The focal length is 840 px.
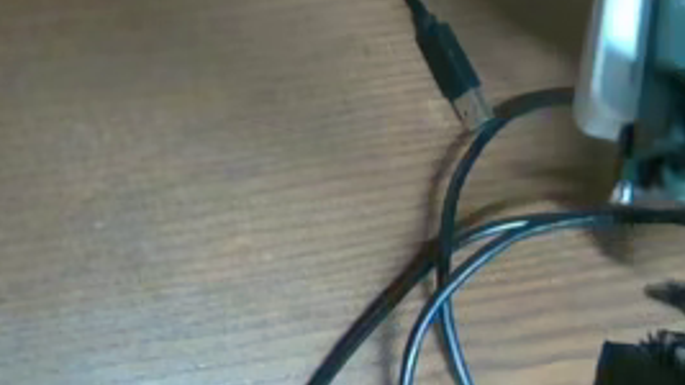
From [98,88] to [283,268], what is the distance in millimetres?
89

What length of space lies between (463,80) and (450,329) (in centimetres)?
8.9

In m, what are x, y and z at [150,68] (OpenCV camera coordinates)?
(-0.067, -0.043, 0.283)

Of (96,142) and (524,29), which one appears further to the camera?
(524,29)

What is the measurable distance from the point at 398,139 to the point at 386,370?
81 millimetres

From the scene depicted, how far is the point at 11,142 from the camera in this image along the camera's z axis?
265 millimetres

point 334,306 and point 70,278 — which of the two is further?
point 334,306

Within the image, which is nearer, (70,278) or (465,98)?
(70,278)

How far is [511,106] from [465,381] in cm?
10.3

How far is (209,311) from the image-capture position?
0.283 metres

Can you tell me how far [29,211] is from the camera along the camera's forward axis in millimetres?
265

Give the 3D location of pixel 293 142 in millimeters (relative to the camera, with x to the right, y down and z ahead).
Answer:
(-18, -18, 299)

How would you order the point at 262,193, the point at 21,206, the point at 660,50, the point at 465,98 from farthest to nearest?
the point at 465,98 → the point at 262,193 → the point at 21,206 → the point at 660,50

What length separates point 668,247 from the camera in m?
0.346

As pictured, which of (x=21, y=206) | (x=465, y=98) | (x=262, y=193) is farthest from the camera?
(x=465, y=98)

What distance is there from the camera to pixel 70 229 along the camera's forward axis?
10.59 inches

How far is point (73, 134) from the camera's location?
27.2 cm

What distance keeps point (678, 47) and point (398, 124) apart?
0.130m

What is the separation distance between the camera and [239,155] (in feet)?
0.956

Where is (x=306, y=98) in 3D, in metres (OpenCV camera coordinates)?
(-0.014, -0.034, 0.302)

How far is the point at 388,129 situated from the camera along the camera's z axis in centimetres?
31.2

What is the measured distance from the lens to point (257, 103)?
295 millimetres
